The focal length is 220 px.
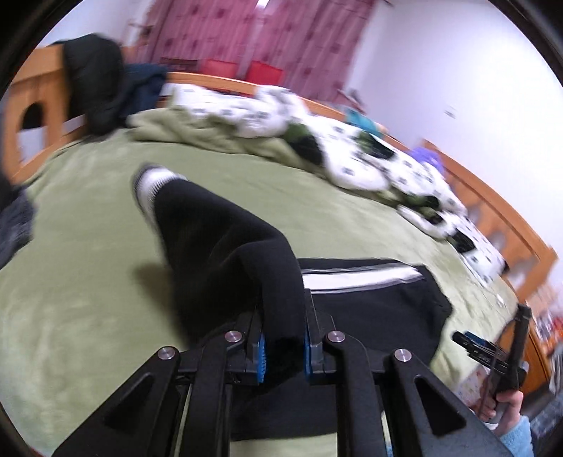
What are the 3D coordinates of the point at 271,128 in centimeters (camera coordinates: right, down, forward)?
(-3.7, -35.1, 70.9)

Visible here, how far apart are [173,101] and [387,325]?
1.014 m

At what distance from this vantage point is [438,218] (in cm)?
75.9

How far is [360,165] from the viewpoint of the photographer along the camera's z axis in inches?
31.01

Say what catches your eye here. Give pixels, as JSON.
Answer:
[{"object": "pants", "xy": [224, 239]}]

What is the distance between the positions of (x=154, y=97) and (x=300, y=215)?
0.846 meters

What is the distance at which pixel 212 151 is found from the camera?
69.5cm

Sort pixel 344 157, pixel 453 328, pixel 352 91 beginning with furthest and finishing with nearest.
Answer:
pixel 352 91
pixel 344 157
pixel 453 328

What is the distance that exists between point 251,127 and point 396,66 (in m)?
2.061

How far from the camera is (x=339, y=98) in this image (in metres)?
2.072

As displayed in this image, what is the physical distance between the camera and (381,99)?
5.911 feet

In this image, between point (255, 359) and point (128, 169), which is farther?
point (128, 169)

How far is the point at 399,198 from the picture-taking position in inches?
33.15

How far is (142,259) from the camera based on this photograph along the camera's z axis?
28.5 cm

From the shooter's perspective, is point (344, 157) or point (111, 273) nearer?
point (111, 273)

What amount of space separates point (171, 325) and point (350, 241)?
43.6 cm

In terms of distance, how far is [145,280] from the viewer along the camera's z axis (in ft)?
0.852

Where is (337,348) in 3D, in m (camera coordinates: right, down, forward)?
(0.020, 0.042, 0.066)
